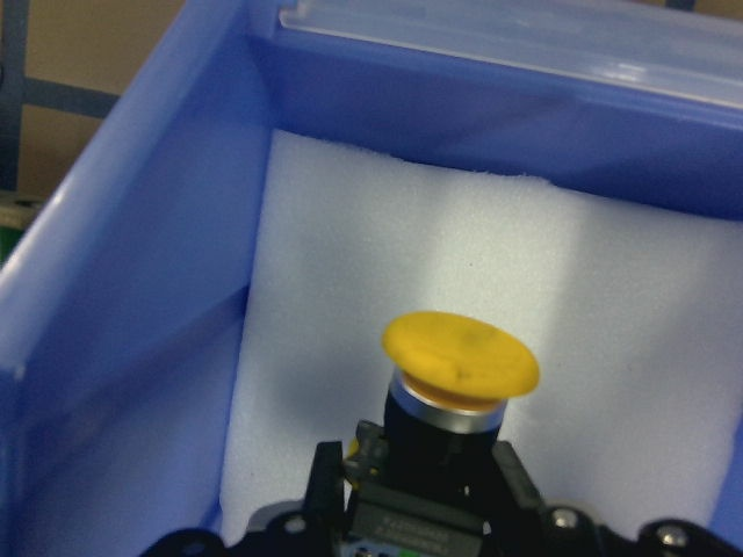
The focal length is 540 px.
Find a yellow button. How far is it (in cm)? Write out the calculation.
Location: (455, 359)
Edge pixels: (384, 336), (535, 387)
Span in the image = sqrt((535 - 384)^2 + (387 - 336)^2) = 159 px
Real span: about 4.2 cm
Distance from the camera = focal length * real span / span in the image = 540 * 4.2 / 159 = 14.3 cm
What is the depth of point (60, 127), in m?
0.21
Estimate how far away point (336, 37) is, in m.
0.13
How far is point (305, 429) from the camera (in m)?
0.19
